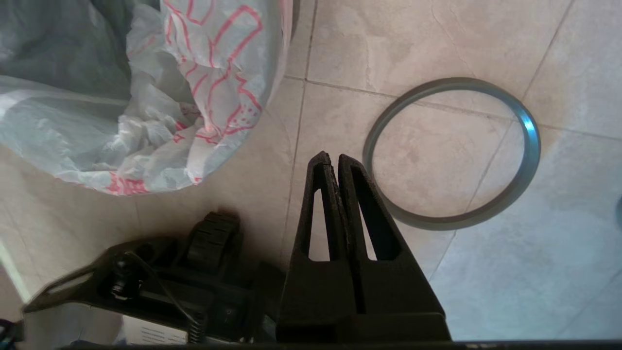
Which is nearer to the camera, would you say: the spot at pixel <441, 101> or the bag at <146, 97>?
The bag at <146, 97>, it seems.
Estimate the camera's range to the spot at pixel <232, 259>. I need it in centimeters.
Maybe 54.2 centimeters.
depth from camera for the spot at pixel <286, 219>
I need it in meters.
Its depth is about 0.592 meters.
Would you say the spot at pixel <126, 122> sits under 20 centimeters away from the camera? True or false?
False
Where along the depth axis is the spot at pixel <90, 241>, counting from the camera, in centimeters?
The camera is 69.9 centimeters from the spot at pixel <90, 241>.
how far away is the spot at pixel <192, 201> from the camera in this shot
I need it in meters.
I'd say 0.596 meters.
